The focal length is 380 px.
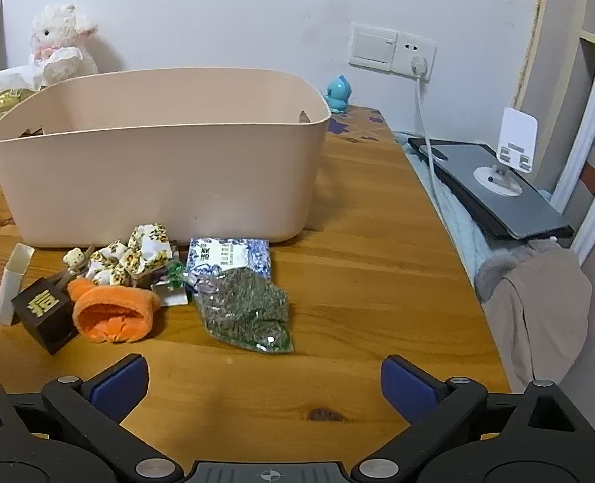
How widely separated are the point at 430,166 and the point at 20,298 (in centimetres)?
60.2

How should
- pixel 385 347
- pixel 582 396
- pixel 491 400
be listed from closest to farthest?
1. pixel 491 400
2. pixel 385 347
3. pixel 582 396

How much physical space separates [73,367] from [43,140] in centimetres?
16.0

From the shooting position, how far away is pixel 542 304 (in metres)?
0.46

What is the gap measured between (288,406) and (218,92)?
34.9 centimetres

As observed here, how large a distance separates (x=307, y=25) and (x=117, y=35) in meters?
0.38

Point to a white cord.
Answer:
[424,129]

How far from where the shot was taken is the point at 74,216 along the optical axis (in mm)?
266

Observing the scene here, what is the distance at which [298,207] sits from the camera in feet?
1.02

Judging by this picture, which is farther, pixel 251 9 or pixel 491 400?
pixel 251 9

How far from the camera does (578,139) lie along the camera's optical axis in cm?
56.7

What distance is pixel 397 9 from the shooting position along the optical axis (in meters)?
0.62

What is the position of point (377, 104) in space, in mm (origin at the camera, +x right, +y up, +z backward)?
(168, 287, -744)

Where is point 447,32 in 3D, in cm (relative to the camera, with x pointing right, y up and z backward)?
(30.7, 42.7, -63.9)

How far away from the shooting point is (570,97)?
2.119ft

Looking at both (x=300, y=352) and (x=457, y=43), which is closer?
(x=300, y=352)

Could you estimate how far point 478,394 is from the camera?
0.260 ft

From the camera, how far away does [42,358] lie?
8.13 inches
